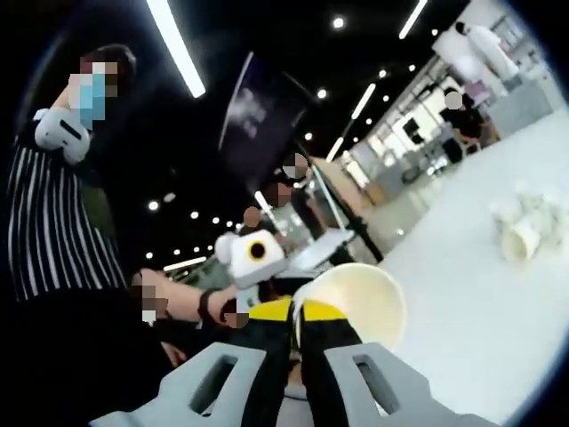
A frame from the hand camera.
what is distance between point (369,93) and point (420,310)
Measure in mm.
4792 mm
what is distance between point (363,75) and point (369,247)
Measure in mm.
4154 mm
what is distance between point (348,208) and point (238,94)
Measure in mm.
646 mm
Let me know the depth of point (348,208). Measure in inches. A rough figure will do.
29 in
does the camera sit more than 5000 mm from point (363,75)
no
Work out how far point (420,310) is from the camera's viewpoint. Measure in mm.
264 mm
